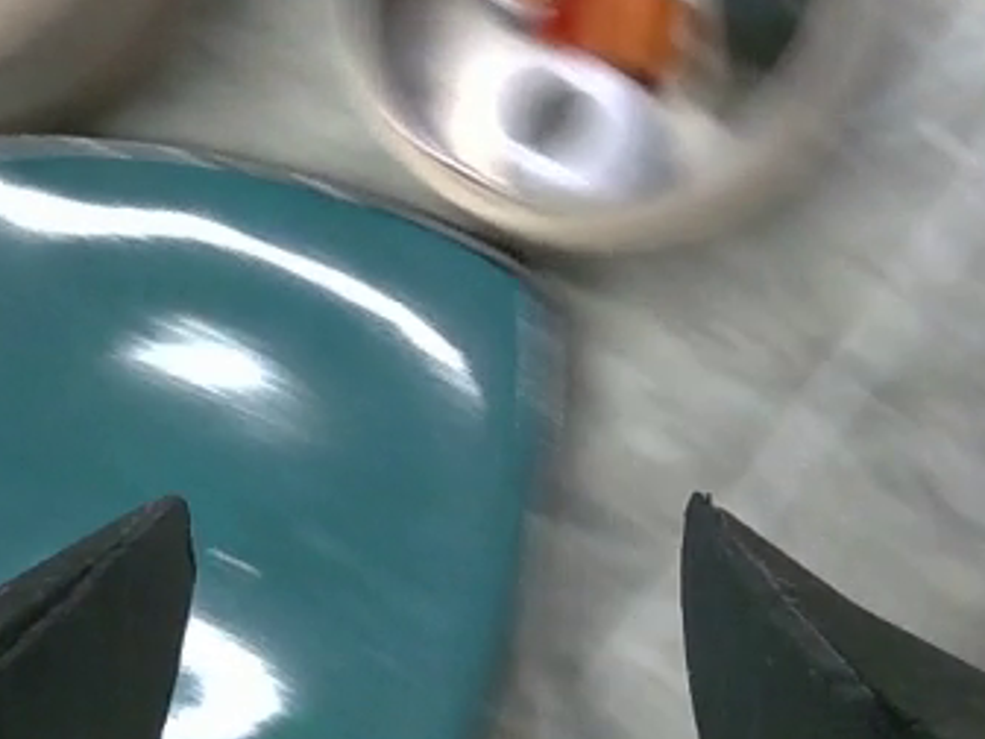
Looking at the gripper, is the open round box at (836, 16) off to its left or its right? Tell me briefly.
I'm going with right.

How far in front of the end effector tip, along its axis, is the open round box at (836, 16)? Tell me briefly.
I'd say 131 mm.

